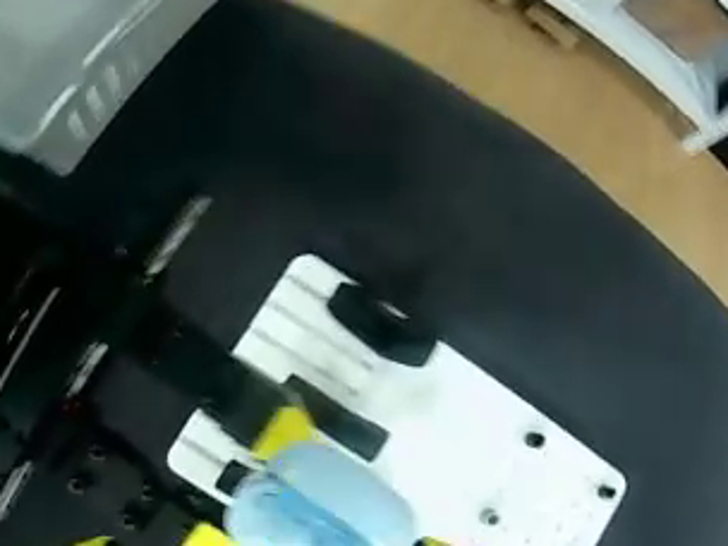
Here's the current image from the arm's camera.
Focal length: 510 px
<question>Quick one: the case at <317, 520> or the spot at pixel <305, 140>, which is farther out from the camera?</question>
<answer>The spot at pixel <305, 140></answer>
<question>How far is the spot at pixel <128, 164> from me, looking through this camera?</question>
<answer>Approx. 32.1 centimeters</answer>
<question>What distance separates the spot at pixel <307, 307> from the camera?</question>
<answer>Approx. 31.1 centimeters</answer>
